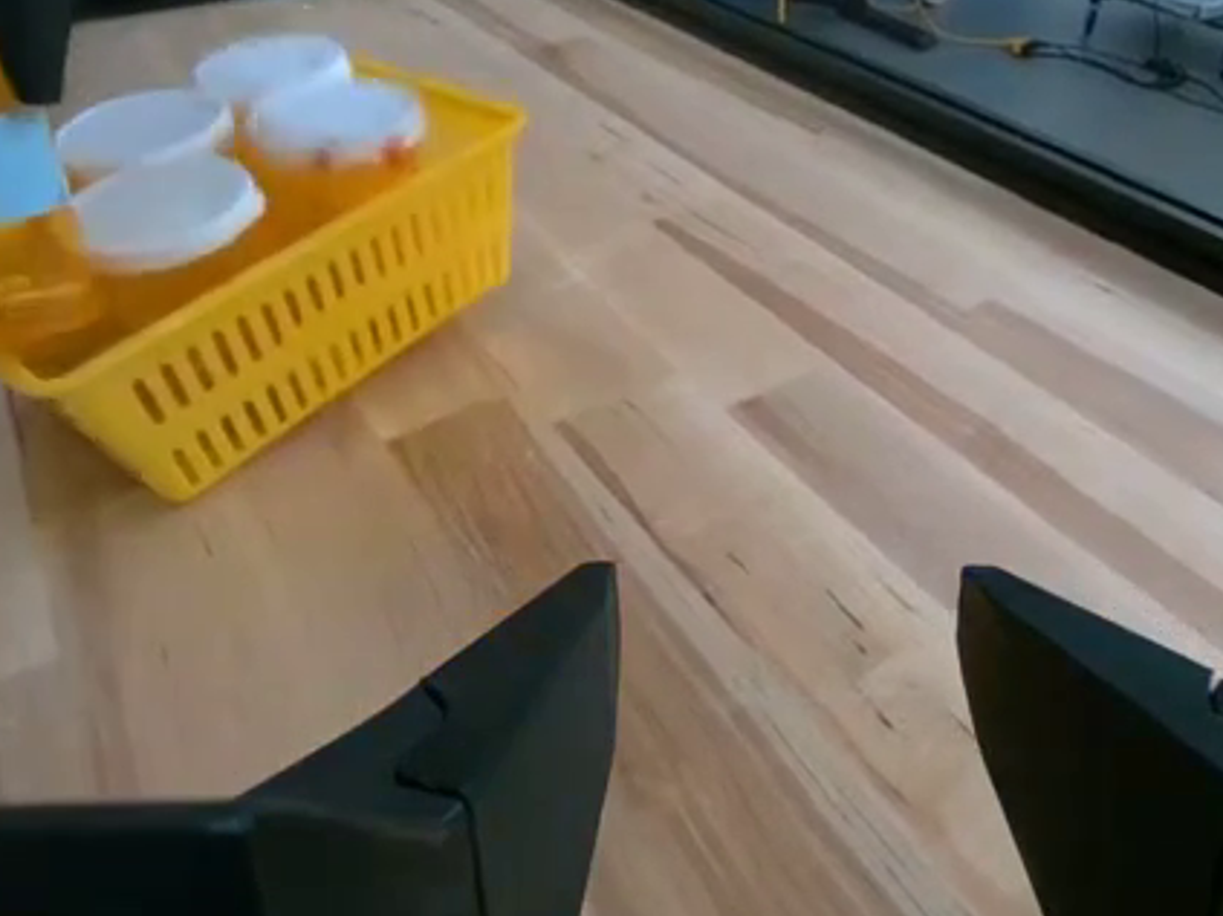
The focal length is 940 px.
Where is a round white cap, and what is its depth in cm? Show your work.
Pixel: (339, 122)
Opposite edges: (250, 122), (423, 122)
Size in pixels = 423 - 250 = 173 px
True size ≈ 5.1 cm
Depth = focal length × true size / size in pixels = 940 × 5.1 / 173 = 27.7 cm
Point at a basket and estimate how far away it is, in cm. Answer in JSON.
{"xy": [206, 388], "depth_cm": 23.0}
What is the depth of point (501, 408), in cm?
28.2
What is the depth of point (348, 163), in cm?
26.1
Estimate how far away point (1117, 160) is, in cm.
243.0
